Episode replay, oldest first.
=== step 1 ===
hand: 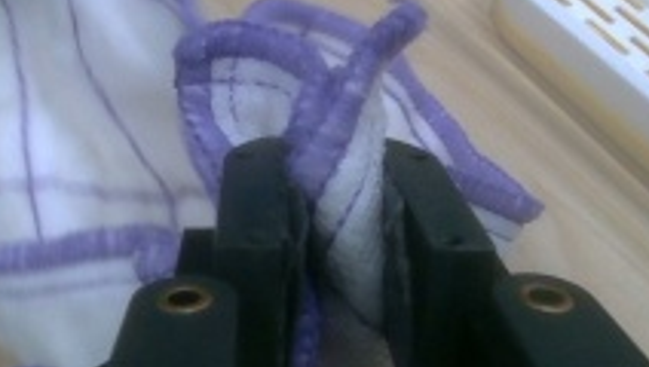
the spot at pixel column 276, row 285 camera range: 74 mm
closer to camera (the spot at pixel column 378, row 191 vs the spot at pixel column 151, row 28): the spot at pixel column 378, row 191
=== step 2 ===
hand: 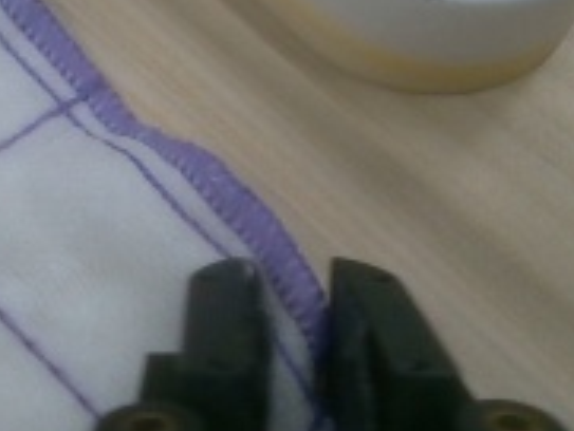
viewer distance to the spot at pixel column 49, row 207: 103 mm
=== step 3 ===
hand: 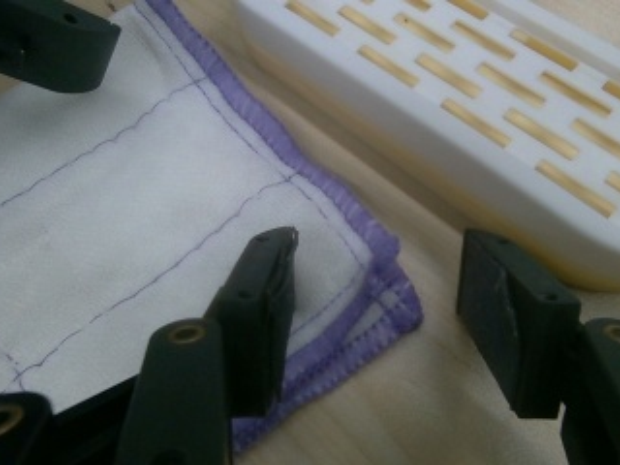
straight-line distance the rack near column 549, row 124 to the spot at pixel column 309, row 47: 71 mm
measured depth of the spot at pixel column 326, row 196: 103 mm
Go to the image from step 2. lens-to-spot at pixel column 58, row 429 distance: 86 mm
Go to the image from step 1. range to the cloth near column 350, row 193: 93 mm
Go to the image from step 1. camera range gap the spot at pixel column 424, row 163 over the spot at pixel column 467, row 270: 22 mm
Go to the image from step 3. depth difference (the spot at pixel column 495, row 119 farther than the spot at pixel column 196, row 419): 64 mm
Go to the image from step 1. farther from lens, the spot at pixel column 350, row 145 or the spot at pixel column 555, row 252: the spot at pixel column 555, row 252
